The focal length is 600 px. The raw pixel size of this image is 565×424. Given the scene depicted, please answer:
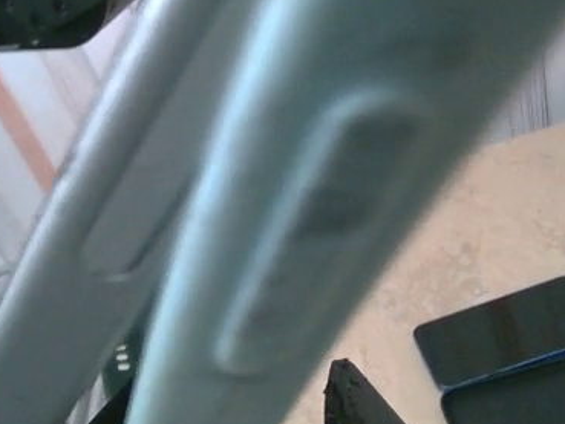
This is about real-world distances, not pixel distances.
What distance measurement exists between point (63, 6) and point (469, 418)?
0.40m

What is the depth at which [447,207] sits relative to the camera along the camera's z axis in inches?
26.32

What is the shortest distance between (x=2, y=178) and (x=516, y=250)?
24.40 inches

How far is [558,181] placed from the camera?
64.8 cm

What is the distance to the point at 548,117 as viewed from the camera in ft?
2.58

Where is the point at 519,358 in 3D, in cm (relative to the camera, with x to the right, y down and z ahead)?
(18.4, 11.4, 48.4)

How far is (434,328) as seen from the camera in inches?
20.93

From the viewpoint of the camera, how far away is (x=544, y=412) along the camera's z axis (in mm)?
449

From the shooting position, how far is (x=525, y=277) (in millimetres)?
558

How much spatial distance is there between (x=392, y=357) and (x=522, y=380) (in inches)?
4.11

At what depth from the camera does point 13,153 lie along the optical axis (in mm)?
747

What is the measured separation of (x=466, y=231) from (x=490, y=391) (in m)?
0.20

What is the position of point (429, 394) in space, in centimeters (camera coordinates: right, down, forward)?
(11.6, 14.4, 49.1)

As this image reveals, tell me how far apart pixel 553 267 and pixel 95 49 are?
0.54 meters

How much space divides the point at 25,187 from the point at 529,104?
661 mm

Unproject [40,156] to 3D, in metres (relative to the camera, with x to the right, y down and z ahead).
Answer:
(-0.311, -0.071, 0.755)

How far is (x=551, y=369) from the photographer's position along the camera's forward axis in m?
0.47

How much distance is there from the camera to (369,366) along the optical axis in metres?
0.53
